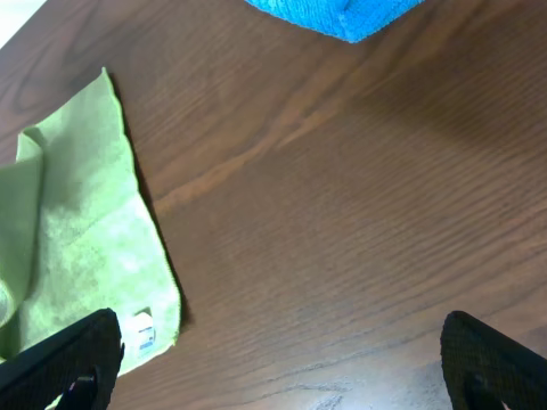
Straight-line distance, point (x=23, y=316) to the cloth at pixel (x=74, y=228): 11.8cm.
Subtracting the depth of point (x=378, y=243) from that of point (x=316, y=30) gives 3.9cm.
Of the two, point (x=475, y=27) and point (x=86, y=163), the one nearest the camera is point (x=475, y=27).
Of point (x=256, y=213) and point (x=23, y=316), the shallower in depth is point (x=256, y=213).
